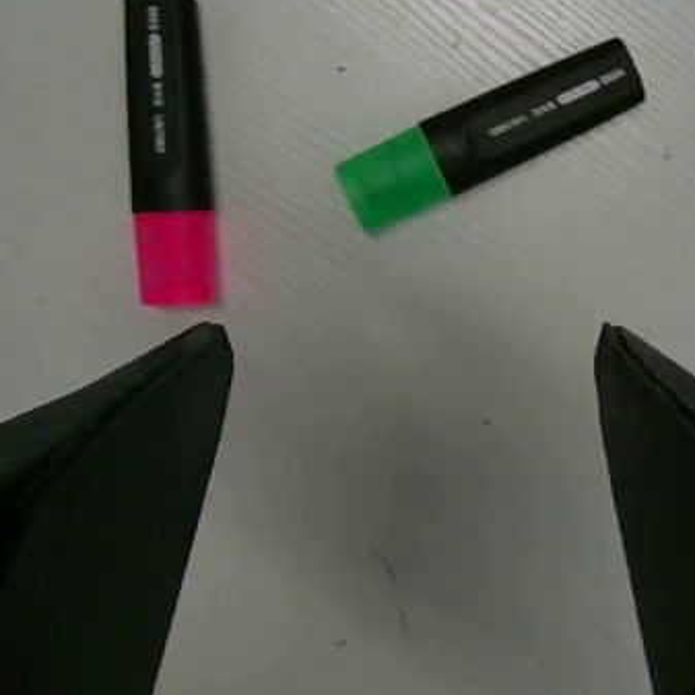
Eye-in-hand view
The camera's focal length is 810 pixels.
1. What is the real-world size of the green-ended marker at pixel x=524, y=118 at its longest, in inches?
around 4.1 inches
2. Edge to edge, how wide is the green-ended marker at pixel x=524, y=118, in inches?
around 1.0 inches
3. How far into the scene is the green-ended marker at pixel x=524, y=118, counting from the camera, in inches?
around 10.4 inches
4. Estimate how far from the lens the magenta marker at pixel x=163, y=52 is. Use inches.
around 10.5 inches
